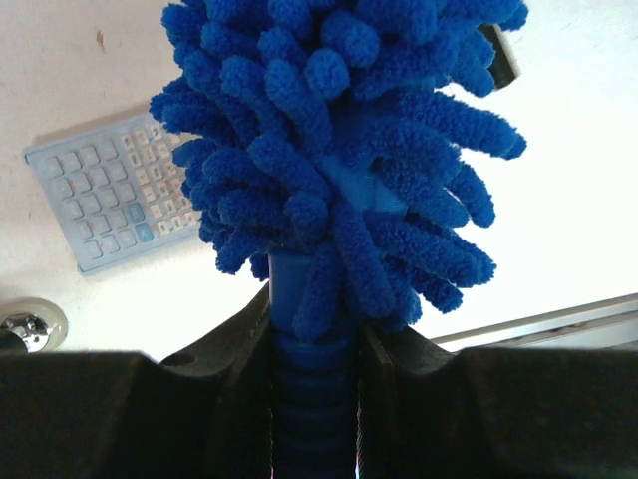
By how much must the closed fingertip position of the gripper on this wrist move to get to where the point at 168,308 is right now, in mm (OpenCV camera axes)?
(-100, 29, 116)

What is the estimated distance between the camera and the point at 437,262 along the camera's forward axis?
8.5cm

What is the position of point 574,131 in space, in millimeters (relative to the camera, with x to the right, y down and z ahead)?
(194, -82, 294)

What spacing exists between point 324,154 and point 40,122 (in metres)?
0.226

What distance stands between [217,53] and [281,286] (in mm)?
55

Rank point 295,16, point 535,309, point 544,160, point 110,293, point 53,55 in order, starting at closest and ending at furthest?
point 295,16, point 53,55, point 110,293, point 544,160, point 535,309

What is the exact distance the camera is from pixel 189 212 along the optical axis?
239 mm

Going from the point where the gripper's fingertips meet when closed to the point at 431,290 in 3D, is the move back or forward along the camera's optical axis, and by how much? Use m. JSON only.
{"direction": "back", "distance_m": 0.056}

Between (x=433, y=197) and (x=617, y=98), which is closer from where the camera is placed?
(x=433, y=197)

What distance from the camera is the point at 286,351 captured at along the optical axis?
95 millimetres

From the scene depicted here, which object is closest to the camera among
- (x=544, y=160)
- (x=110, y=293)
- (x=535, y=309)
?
(x=110, y=293)

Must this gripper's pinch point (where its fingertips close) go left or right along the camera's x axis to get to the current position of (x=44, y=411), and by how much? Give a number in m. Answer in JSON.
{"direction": "left", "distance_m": 0.020}

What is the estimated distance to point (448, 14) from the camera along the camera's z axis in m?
0.081

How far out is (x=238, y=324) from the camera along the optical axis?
98 mm

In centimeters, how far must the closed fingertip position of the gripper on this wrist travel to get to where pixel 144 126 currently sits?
15.3

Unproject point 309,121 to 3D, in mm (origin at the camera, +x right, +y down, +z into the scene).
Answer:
(-2, -25, 82)

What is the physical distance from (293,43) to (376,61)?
1.7 centimetres

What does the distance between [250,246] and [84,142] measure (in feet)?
0.596

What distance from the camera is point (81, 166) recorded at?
0.224 metres

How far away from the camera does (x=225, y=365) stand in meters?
0.068

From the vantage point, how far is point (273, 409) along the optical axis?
3.94 inches

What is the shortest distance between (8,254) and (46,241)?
23 millimetres

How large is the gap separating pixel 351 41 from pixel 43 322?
0.861ft

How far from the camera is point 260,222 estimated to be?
92 millimetres

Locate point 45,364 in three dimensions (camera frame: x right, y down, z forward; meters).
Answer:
(-0.024, 0.011, 0.033)

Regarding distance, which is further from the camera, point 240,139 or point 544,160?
point 544,160

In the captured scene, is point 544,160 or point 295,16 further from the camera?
point 544,160
